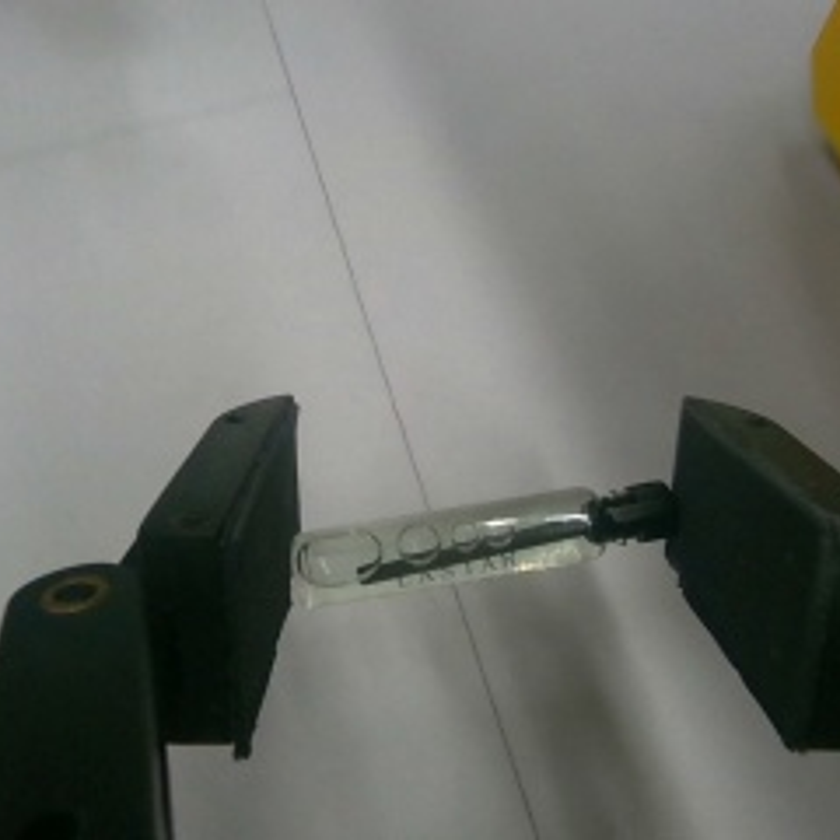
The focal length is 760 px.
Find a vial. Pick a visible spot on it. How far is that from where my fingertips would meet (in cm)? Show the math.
Where the fingertips would meet: pixel (478, 463), depth ≈ 11.2 cm
Vial: pixel (397, 554), depth ≈ 8.4 cm
Forward = object depth - fingertip depth = 8.4 - 11.2 = -2.8 cm
Right of the fingertips ≈ -1.1 cm
Down from the fingertips ≈ 0.8 cm
Distance = sqrt(forward^2 + right^2 + down^2) = sqrt((-2.8)^2 + (-1.1)^2 + 0.8^2) = 3.1 cm
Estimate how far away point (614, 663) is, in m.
0.131
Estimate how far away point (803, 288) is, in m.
0.163
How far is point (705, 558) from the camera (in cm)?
8.9
